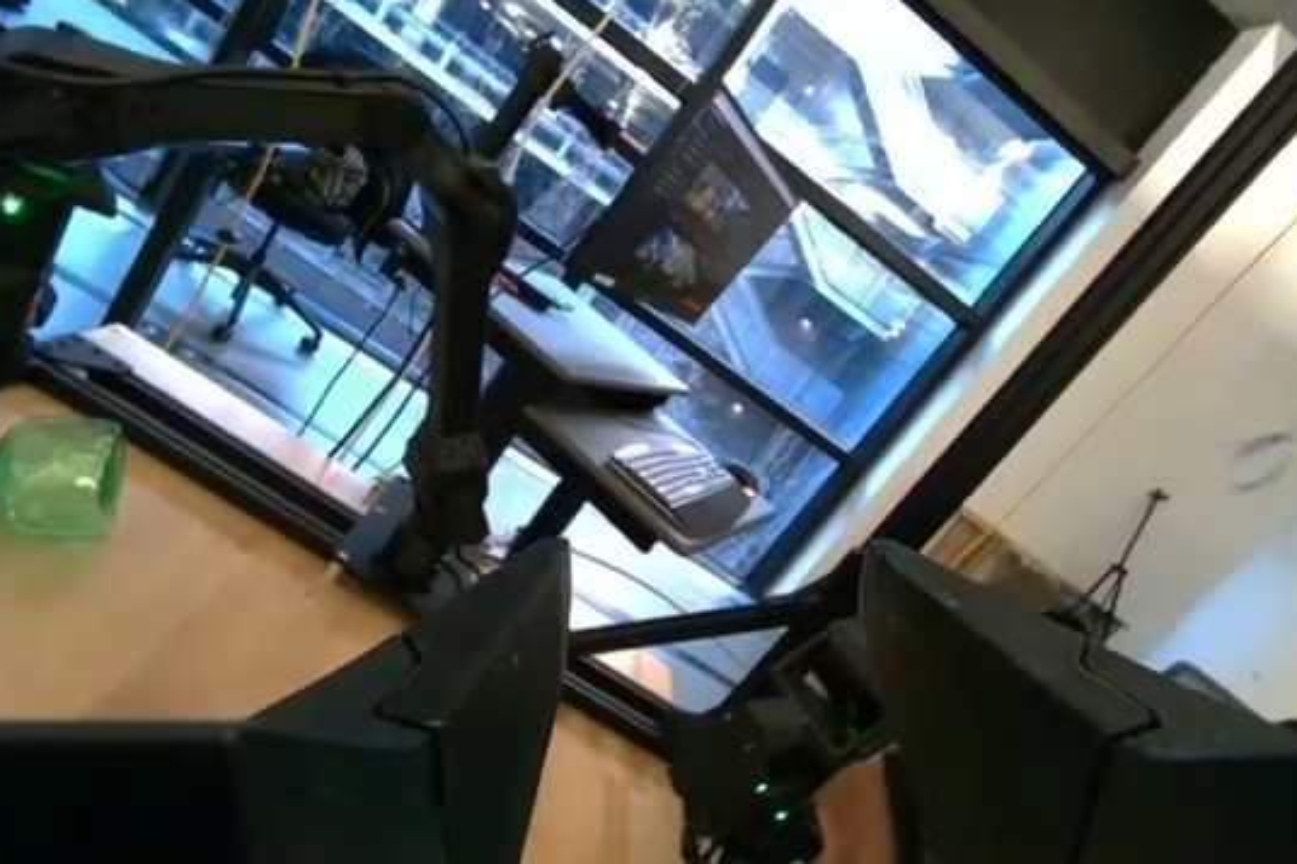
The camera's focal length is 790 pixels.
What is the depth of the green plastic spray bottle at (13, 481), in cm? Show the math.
True size ≈ 7.0 cm
Opposite edges: (13, 427), (13, 528)
Size in the image = 528 − 427 = 101 px
Distance = focal length × true size ÷ size in the image = 790 × 7.0 ÷ 101 = 54.8 cm
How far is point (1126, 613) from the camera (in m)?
3.27
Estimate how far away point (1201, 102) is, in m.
3.10
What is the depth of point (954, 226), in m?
3.43
